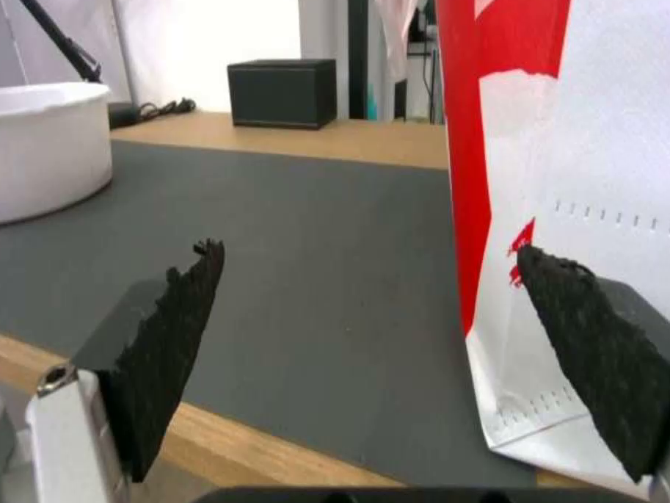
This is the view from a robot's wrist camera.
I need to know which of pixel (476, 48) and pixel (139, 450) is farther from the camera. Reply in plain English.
Pixel (476, 48), it's more distant.

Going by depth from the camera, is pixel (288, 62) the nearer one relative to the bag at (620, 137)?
No.

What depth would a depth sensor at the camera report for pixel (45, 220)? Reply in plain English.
It's 0.439 m away.

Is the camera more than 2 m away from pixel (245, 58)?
No.

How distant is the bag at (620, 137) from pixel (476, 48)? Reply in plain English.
Somewhere around 0.066 m.

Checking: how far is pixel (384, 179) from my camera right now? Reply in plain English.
That's 0.493 m.

